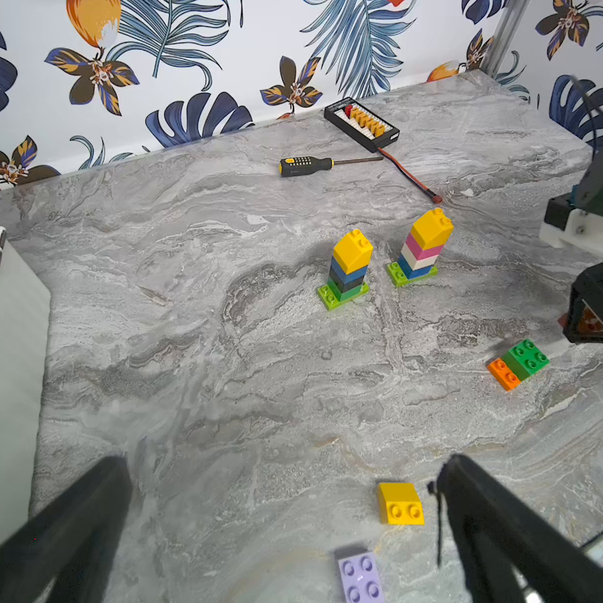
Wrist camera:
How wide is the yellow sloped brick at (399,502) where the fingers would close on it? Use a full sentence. From the image, the width of the yellow sloped brick at (399,502) is estimated at 0.038 metres.
